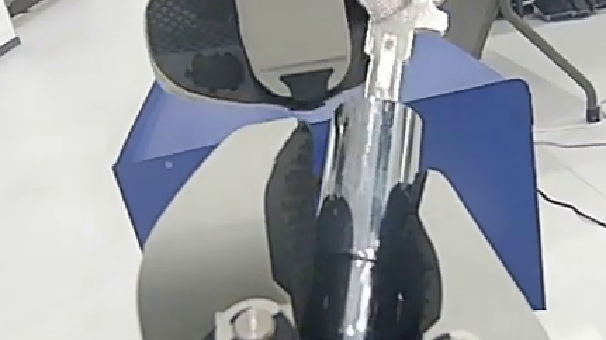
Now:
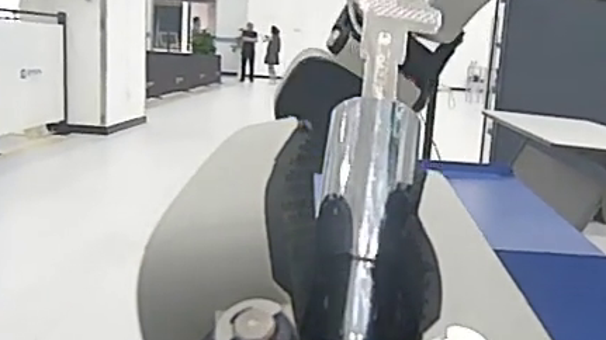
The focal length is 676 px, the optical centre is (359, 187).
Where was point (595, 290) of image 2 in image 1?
[505, 117]
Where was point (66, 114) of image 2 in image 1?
out of view
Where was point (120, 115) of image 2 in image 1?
out of view
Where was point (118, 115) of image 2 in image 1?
out of view
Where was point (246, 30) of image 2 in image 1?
out of view
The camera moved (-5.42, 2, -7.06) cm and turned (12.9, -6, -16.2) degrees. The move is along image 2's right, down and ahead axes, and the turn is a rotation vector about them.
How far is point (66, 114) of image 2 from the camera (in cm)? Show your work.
Match in image 1: out of view, so can't triangulate
Depth by eye ≈ 628.5 cm
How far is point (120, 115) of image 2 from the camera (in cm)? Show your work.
Match in image 1: out of view, so can't triangulate
Depth by eye ≈ 651.8 cm
